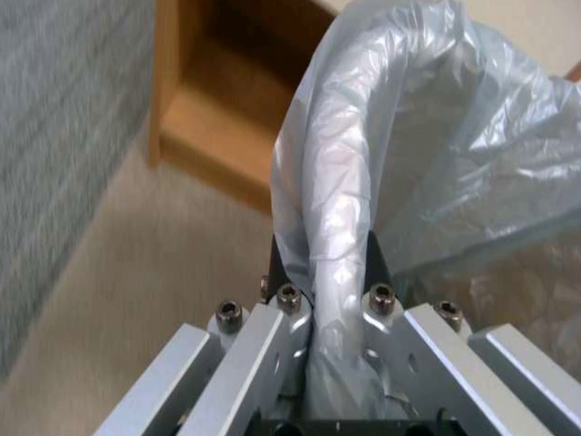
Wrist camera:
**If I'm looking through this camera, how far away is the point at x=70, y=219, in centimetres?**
Around 37.1 cm

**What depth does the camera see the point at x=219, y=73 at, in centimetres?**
Around 48.1 cm

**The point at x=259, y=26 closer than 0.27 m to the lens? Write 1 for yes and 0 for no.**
0

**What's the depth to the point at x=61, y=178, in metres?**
Around 0.387 m

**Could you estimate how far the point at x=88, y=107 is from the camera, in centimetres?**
Around 44.2 cm

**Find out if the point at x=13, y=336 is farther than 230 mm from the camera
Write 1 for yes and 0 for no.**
1

